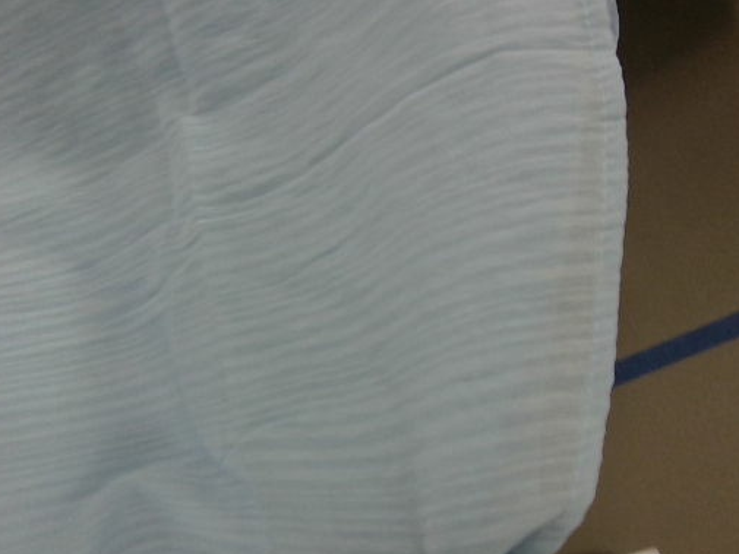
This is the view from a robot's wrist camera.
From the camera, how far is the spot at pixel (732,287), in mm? 254 mm
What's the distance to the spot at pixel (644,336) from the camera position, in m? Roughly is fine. 0.26 m
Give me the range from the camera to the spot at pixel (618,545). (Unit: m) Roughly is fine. 0.29 m
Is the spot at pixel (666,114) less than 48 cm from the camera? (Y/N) Y
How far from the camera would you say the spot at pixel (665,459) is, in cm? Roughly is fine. 28 cm
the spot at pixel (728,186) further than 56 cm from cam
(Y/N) N
